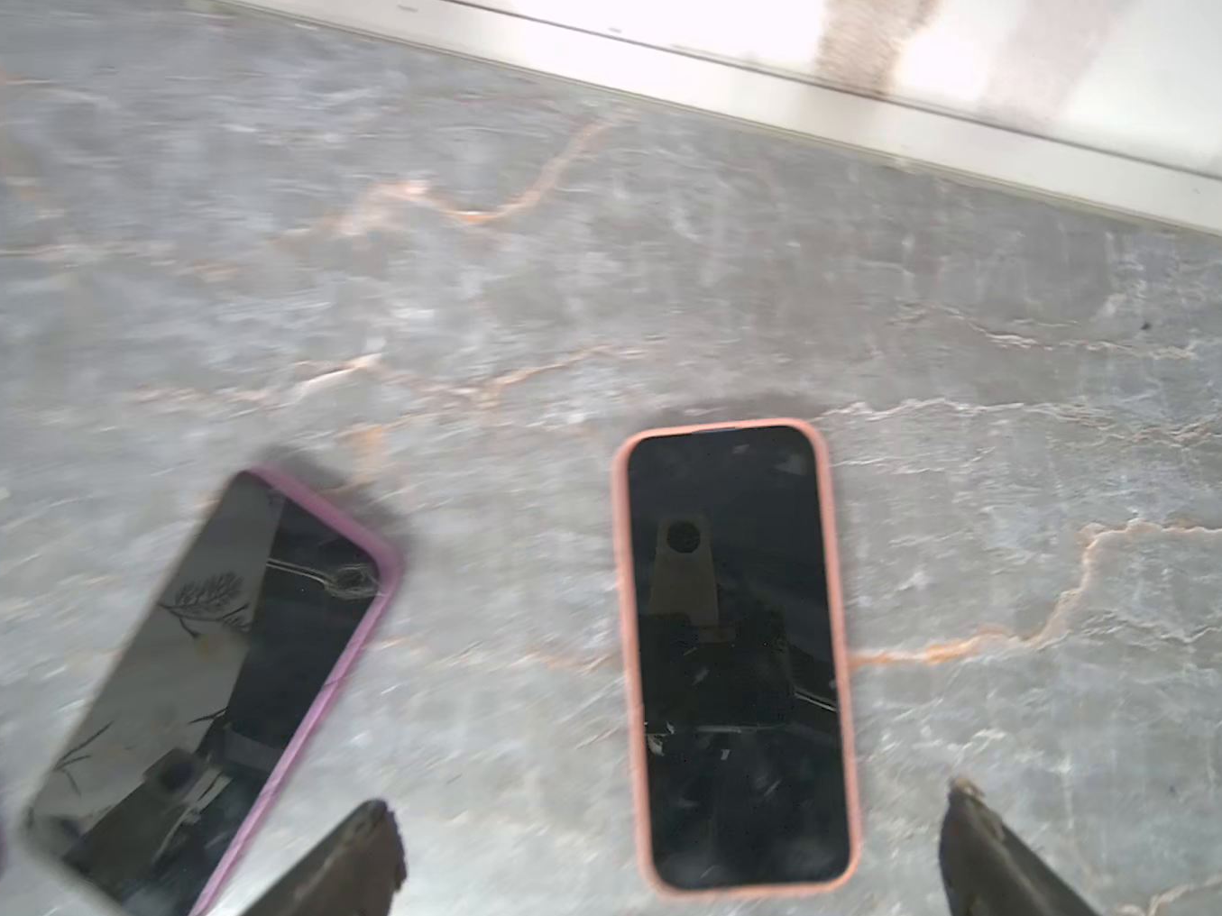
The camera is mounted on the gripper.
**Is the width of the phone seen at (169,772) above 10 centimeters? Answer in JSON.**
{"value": false}

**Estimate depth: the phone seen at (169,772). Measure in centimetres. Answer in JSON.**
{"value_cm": 21.3}

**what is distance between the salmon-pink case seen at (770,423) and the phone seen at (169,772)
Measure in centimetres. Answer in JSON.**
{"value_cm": 23.9}

